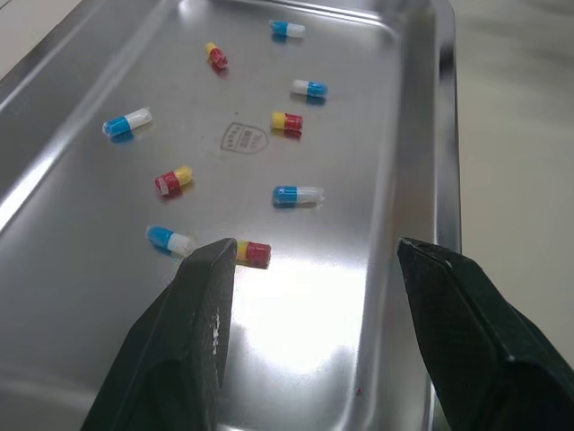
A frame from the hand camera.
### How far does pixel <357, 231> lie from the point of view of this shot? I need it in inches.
I'd say 6.1 in.

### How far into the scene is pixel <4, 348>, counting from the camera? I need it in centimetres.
Its depth is about 11.8 cm.

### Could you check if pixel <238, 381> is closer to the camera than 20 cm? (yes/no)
Yes

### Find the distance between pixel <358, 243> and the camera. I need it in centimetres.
It's 15.1 cm away.

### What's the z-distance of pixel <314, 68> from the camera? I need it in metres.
It's 0.214 m away.

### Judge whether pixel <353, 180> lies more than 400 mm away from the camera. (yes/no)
No

